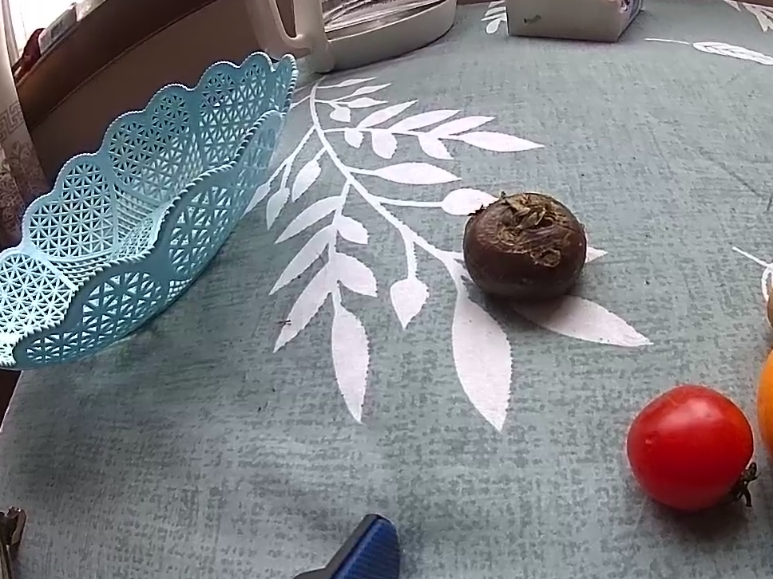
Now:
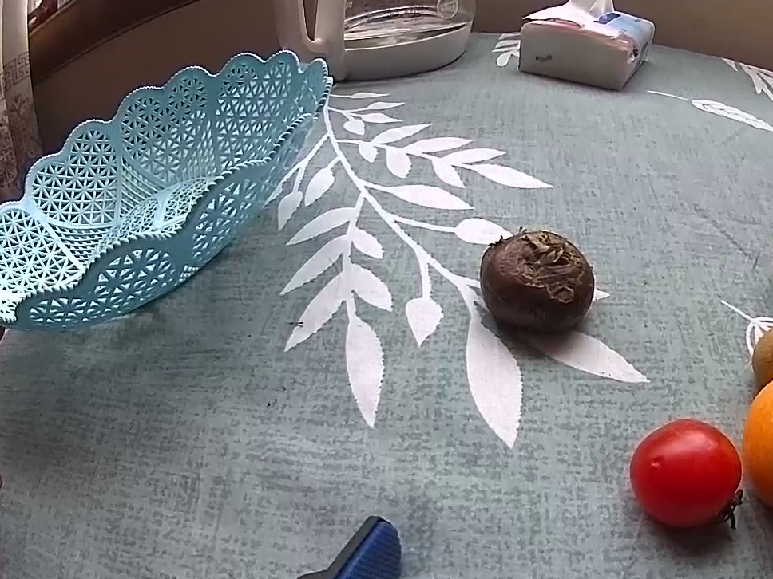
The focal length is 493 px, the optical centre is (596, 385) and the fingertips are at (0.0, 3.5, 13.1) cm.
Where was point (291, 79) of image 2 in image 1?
[266, 79]
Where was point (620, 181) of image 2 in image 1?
[617, 132]
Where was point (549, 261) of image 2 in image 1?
[530, 224]
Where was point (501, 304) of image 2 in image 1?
[484, 275]
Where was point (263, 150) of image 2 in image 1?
[233, 154]
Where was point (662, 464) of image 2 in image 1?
[657, 441]
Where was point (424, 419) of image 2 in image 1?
[410, 407]
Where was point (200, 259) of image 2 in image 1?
[187, 272]
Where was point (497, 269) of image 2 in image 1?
[477, 240]
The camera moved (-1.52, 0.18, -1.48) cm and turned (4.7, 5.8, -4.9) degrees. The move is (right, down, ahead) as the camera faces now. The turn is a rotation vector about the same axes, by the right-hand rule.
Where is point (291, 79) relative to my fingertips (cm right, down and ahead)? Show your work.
Match in image 1: (266, 79)
Lens distortion: too large to triangulate
Depth by eye: about 19.0 cm
Right of the camera: about -16.5 cm
Down from the camera: about -16.6 cm
Offset = (right, down, depth) - fingertips = (-16.5, -16.6, 19.0) - (0.0, 3.5, 13.1) = (-16.5, -20.1, 5.9) cm
Between the fingers? no
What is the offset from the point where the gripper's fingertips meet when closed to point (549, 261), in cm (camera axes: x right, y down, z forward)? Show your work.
Match in image 1: (530, 224)
Lens distortion: small
Without the rotation = (530, 224) rotated by (-4.7, -5.8, 4.9) degrees = (493, 258)
Parallax in x = 493 - 549 = -56 px
Pixels from centre = 493 - 596 = -103 px
Depth = (focal length * move right - pixels from centre * move ahead) / parallax = (493 * (-1.52) - (-103) * (-1.48)) / (-56) = (-749.36 - 152.44) / (-56) = -901.8 / (-56) = 16.1 cm
Right of the camera = (x - centre x) * depth / focal length = (549 - 596) * 16.1 / 493 = -1.5 cm
Down from the camera = (y - centre y) * depth / focal length = (261 - 385) * 16.1 / 493 = -4.0 cm
Offset = (right, down, depth) - fingertips = (-1.5, -4.0, 16.1) - (0.0, 3.5, 13.1) = (-1.5, -7.5, 3.0) cm
Between the fingers? no
